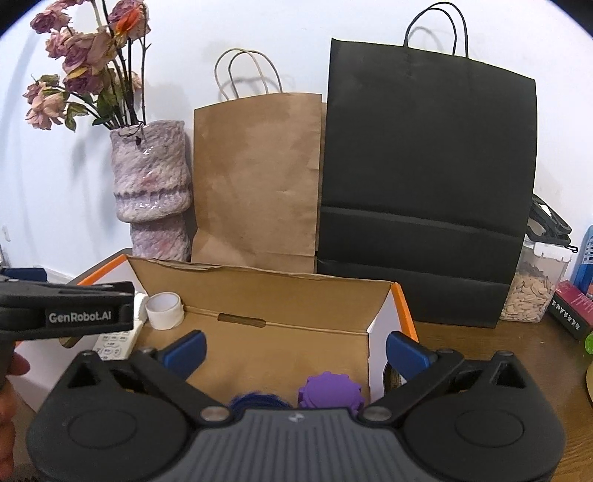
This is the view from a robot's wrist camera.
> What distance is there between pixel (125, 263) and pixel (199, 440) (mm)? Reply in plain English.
326 mm
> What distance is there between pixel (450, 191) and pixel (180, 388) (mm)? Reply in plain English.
297 mm
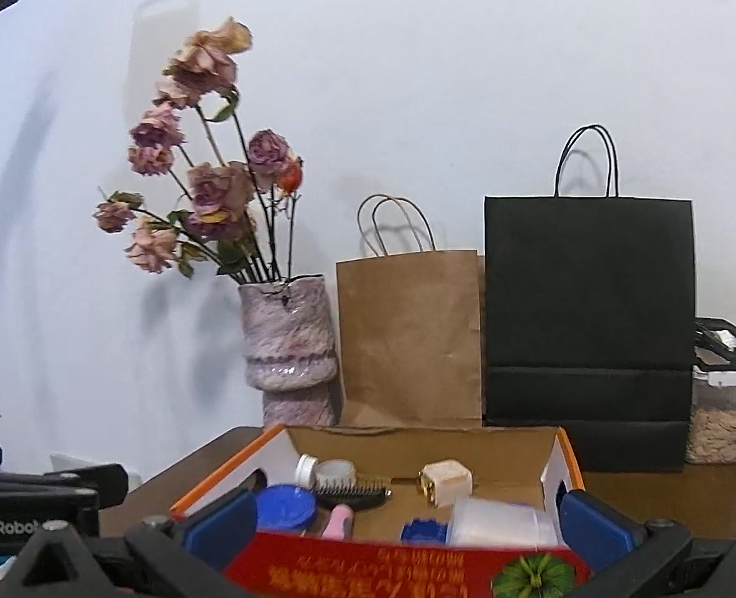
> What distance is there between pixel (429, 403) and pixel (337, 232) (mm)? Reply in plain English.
290 mm
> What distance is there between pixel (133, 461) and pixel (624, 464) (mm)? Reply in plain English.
983 mm
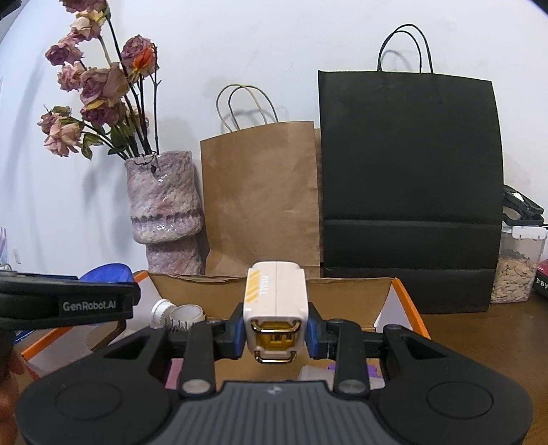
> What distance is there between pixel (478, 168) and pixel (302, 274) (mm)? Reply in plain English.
289 mm
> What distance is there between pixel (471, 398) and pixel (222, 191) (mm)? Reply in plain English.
424 mm
